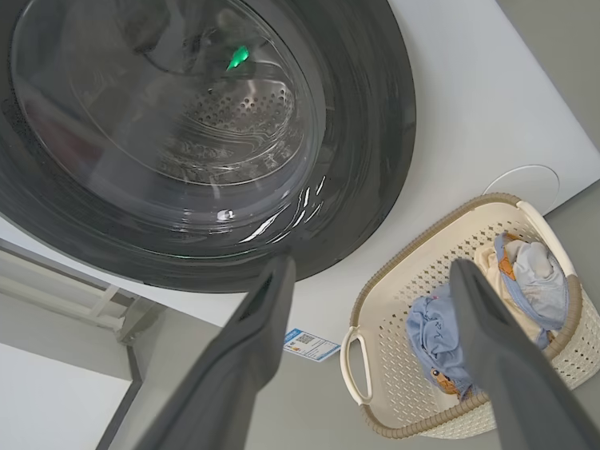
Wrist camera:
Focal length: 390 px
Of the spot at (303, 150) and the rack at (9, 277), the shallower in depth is the spot at (303, 150).
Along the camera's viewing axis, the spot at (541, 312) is 36.9 cm out.
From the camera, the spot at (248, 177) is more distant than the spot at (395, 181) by 10.0 cm.
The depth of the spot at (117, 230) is 52.2 cm.
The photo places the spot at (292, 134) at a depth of 45.7 cm.
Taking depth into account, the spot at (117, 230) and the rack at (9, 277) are 160.1 cm apart.
